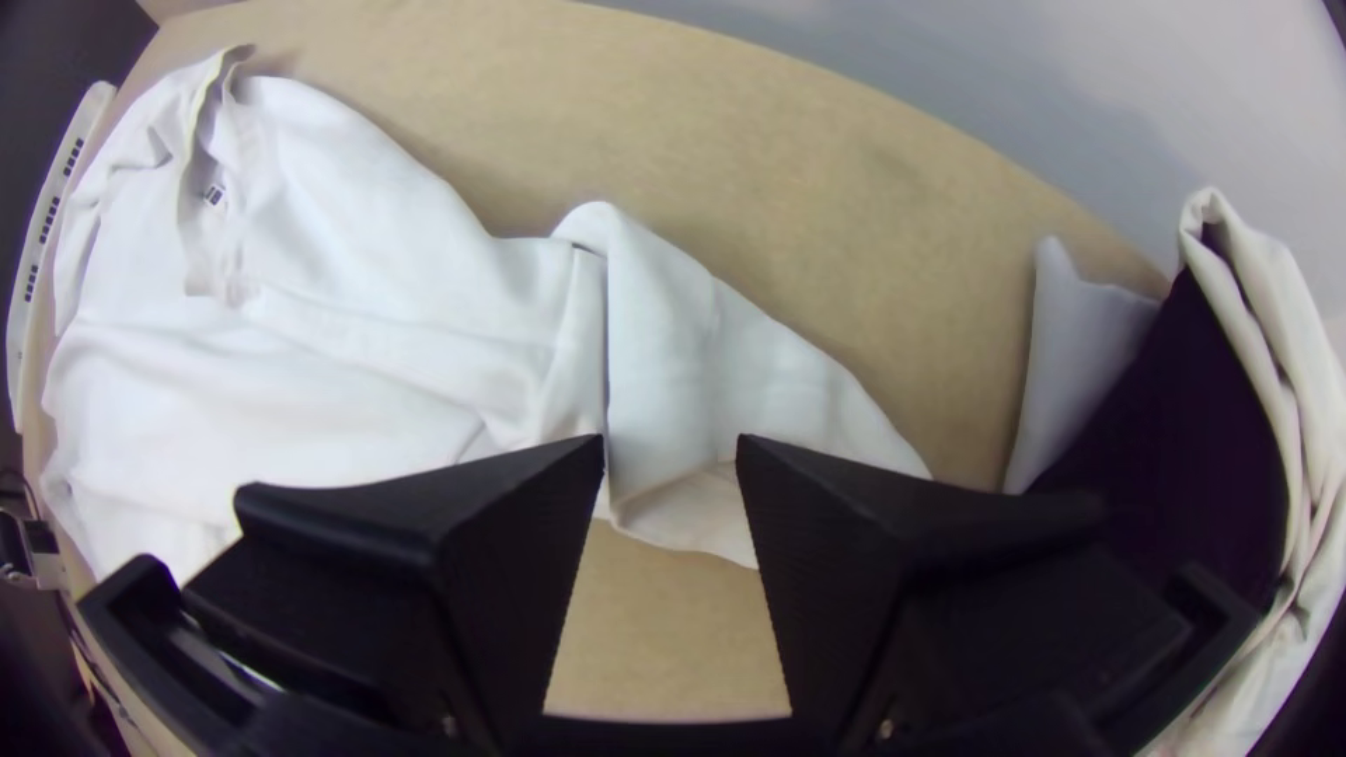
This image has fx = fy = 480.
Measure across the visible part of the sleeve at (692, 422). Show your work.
True size ≈ 7.9 cm
Opposite edges: (617, 528), (769, 316)
Size in the image = √((769 − 617)² + (528 − 316)²) = 261 px
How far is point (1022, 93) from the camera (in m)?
0.249
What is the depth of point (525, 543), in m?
0.060
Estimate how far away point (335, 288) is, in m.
0.141
